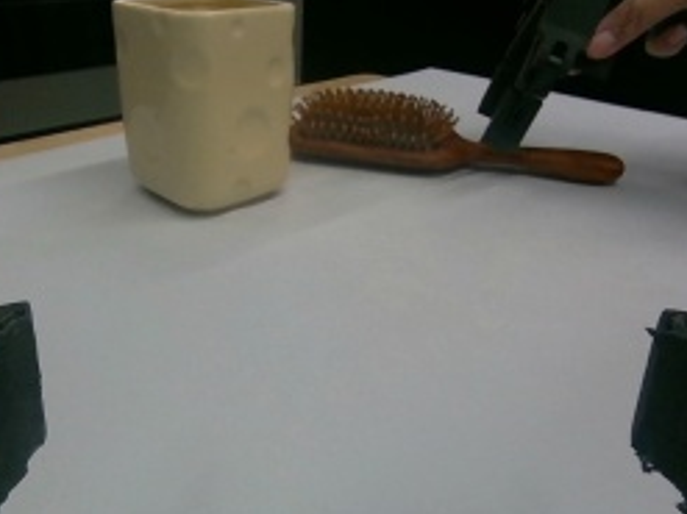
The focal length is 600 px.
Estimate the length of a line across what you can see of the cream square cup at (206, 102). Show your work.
Actual span ≈ 9.7 cm
Opposite edges: (123, 102), (290, 102)
Span in the image = 290 - 123 = 167 px
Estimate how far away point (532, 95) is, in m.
0.37
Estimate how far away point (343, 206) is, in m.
0.37
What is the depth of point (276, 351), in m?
0.24
